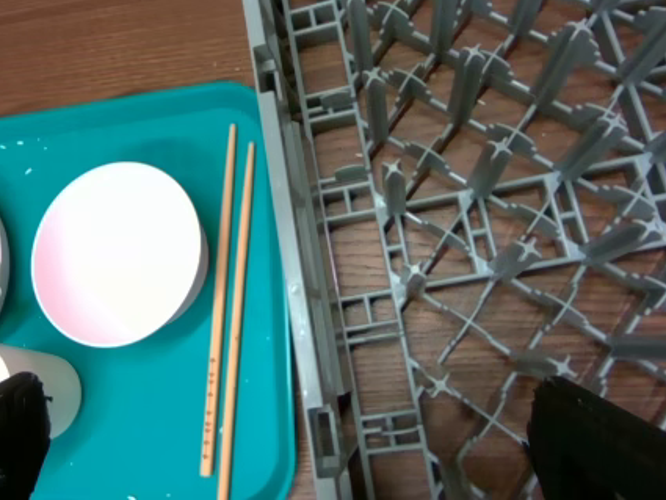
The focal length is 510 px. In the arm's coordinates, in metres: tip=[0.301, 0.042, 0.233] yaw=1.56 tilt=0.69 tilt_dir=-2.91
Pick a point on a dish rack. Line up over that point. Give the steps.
Dish rack: pixel (527, 86)
Spot straight below the gripper: (362, 357)
Gap right in the picture ≈ 0.111 m
Gap up in the picture ≈ 0.168 m
Picture right, in the arm's axes = (cos(yaw), sin(yaw)) = (cos(1.56), sin(1.56)) = (0.011, 1.000)
Picture up, in the arm's axes = (-sin(yaw), cos(yaw)) = (-1.000, 0.011)
Move = gap right × picture right + gap up × picture up = 0.111 × (0.011, 1.000) + 0.168 × (-1.000, 0.011) = (-0.167, 0.113) m
New position = tip + move = (0.301, 0.042) + (-0.167, 0.113) = (0.134, 0.155) m
Distance to move = √((-0.167)² + 0.113²) = 0.202 m
Lined up before the move (within 0.02 m)? 0.202 ≥ 0.02, so no
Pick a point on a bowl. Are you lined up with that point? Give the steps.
Bowl: pixel (119, 259)
Spot straight below the gripper: (362, 357)
Gap right in the picture ≈ -0.171 m
Gap up in the picture ≈ 0.066 m
Picture right, in the arm's axes = (cos(yaw), sin(yaw)) = (cos(1.56), sin(1.56)) = (0.011, 1.000)
Picture up, in the arm's axes = (-sin(yaw), cos(yaw)) = (-1.000, 0.011)
Move = gap right × picture right + gap up × picture up = -0.171 × (0.011, 1.000) + 0.066 × (-1.000, 0.011) = (-0.068, -0.170) m
New position = tip + move = (0.301, 0.042) + (-0.068, -0.170) = (0.233, -0.128) m
Distance to move = √((-0.068)² + (-0.170)²) = 0.183 m
Lined up (within 0.02 m)? 0.183 ≥ 0.02, so no
